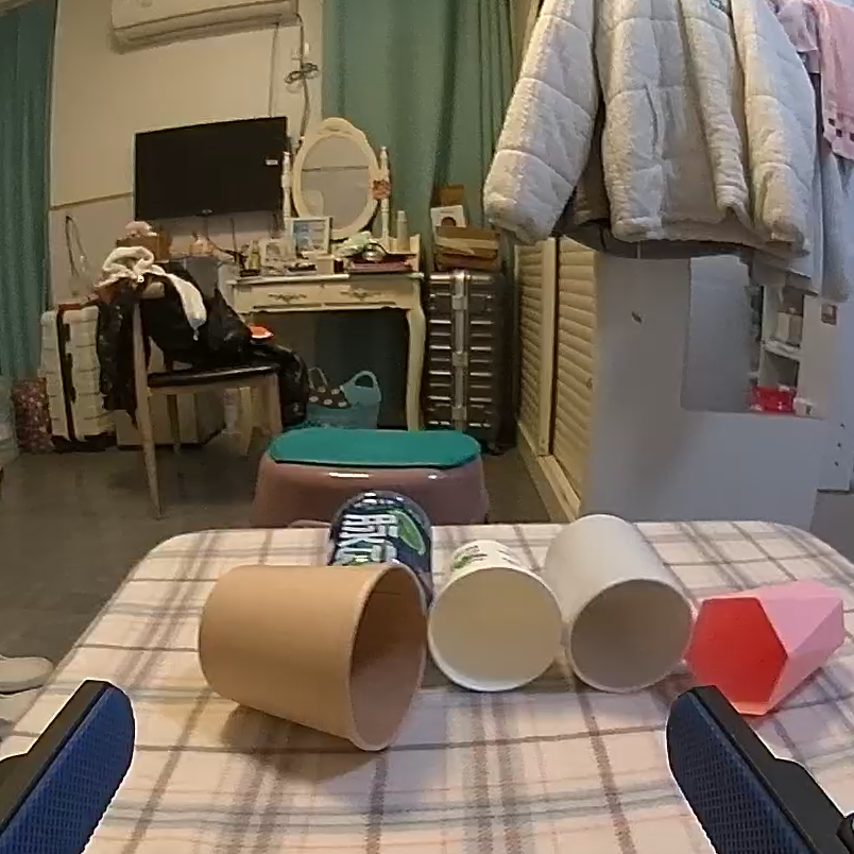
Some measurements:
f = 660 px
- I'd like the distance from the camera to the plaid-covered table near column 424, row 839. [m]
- approximately 0.244 m
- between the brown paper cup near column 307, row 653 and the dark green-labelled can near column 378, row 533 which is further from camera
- the dark green-labelled can
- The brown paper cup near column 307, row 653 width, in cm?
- approximately 7.4 cm
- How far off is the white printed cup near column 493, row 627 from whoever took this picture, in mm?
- approximately 335 mm
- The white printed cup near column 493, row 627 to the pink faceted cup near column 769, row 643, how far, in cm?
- approximately 14.4 cm
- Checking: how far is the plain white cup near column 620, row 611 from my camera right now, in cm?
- approximately 31.9 cm
